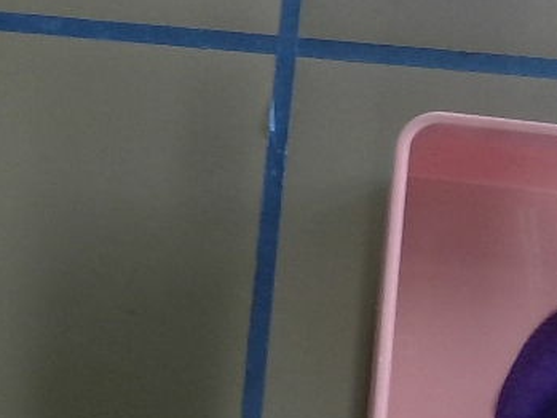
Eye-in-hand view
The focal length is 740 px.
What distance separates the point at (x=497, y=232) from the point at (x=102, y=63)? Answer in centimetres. ~21cm
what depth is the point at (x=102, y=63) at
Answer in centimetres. ~37cm
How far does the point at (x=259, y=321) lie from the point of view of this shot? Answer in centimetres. ~36cm
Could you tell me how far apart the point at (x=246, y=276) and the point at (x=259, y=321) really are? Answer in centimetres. ~2cm
